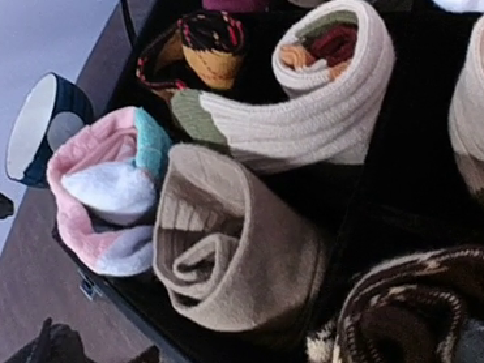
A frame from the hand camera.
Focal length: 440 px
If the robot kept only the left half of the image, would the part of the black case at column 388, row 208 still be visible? no
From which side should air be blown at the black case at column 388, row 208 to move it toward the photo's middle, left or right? right
